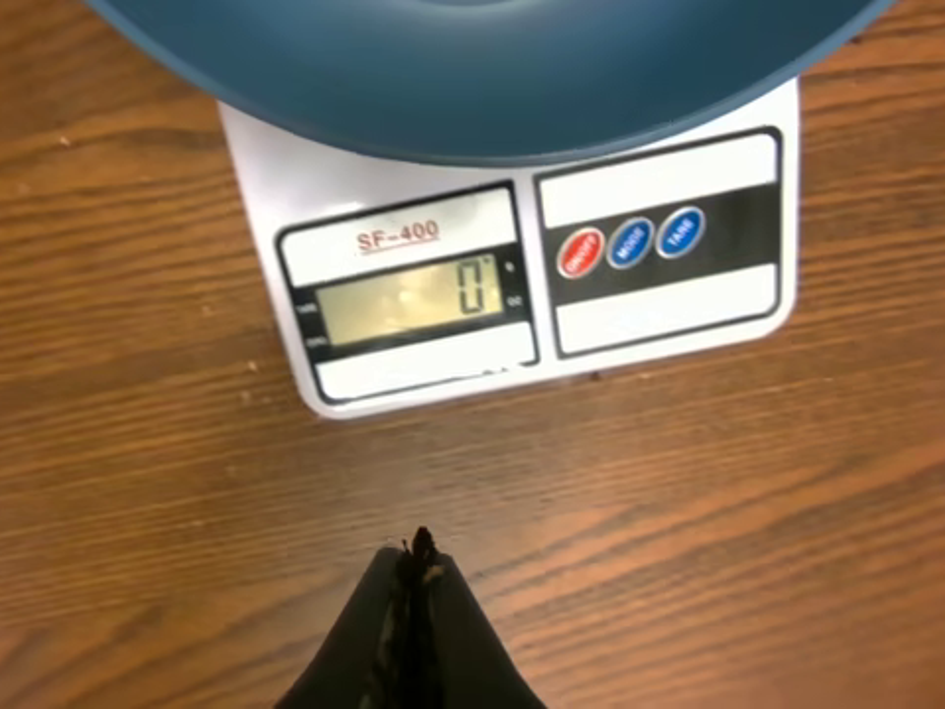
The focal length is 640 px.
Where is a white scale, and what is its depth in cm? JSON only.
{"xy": [469, 278], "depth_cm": 18.5}
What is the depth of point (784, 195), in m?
0.178
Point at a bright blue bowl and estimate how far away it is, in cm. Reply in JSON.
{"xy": [455, 81], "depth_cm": 13.6}
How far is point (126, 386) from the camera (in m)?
0.212
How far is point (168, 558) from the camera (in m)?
0.229
